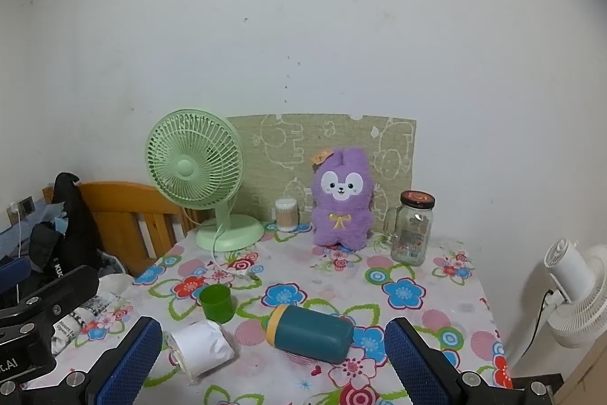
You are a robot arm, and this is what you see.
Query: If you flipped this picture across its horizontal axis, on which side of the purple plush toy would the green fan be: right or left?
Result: Left
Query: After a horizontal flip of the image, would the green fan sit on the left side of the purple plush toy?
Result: No
